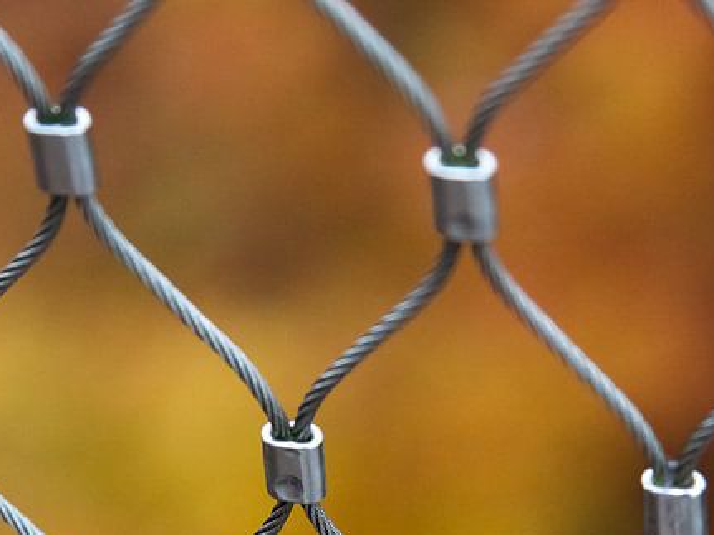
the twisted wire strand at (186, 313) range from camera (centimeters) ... 24.0
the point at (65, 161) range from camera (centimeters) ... 23.8
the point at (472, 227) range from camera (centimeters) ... 22.8
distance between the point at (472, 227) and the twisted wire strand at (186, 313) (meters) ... 0.032
